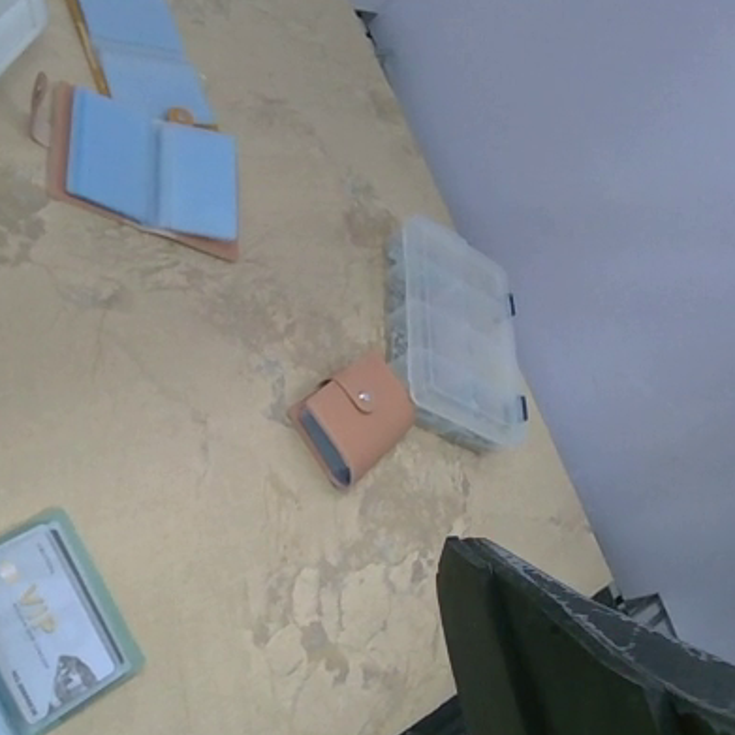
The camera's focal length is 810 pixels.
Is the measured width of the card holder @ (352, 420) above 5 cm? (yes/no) yes
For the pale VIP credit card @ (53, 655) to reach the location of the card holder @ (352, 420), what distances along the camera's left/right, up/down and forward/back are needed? right by 18.3 cm, up by 12.3 cm, forward by 19.2 cm
